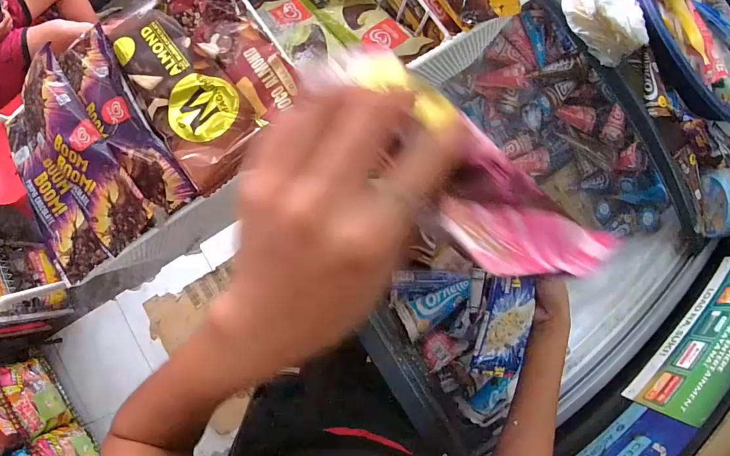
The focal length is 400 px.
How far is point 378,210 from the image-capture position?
0.14 meters

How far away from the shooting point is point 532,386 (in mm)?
385

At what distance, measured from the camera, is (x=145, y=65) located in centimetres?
24.6

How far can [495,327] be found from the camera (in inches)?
15.44

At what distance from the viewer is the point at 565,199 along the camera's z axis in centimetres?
77.3

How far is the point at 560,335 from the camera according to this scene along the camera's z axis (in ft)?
1.33

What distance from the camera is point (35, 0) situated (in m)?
0.88

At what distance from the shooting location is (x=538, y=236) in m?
0.15

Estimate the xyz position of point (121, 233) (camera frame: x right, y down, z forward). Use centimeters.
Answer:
(-16.7, 0.6, 24.3)

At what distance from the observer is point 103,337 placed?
49.76 inches
